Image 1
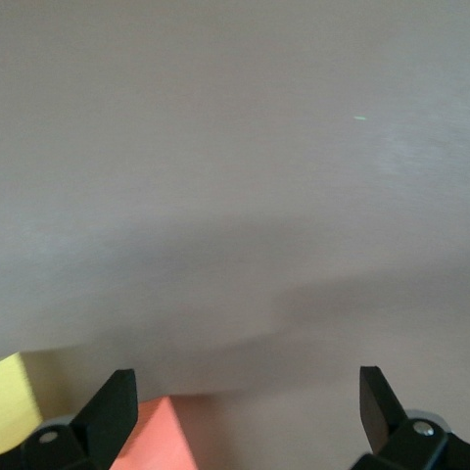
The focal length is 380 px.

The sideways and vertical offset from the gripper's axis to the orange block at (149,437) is 5.9 centimeters left and 6.0 centimeters down.
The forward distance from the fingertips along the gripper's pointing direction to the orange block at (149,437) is 4.4 centimeters.
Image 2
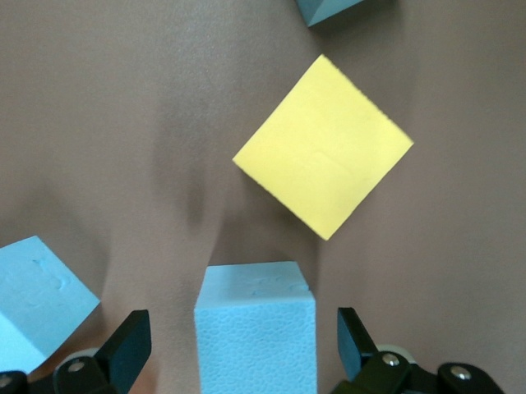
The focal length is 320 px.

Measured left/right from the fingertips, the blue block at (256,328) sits 0.7 centimeters right.
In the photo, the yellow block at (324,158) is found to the right of the gripper.
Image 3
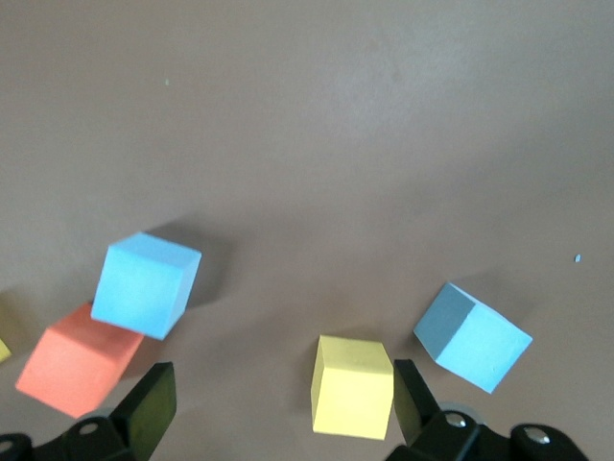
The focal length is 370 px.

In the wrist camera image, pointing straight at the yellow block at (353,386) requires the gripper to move down.
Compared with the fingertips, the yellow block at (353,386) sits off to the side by 4.9 centimeters right.
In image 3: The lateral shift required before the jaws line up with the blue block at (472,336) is 14.6 centimeters right.
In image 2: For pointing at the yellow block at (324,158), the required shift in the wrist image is up.
